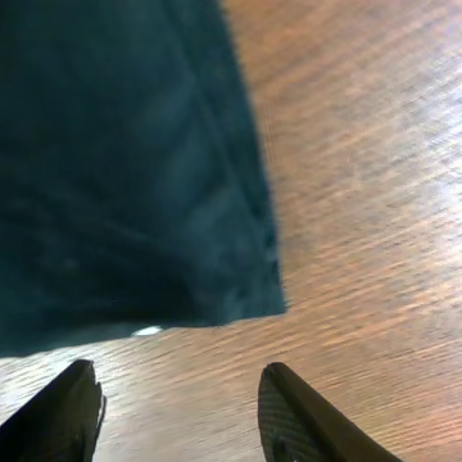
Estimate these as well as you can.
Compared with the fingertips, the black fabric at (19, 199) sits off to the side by 4.6 cm left.
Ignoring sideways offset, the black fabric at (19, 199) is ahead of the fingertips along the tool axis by 4.3 cm.
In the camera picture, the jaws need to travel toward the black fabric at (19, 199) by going up.
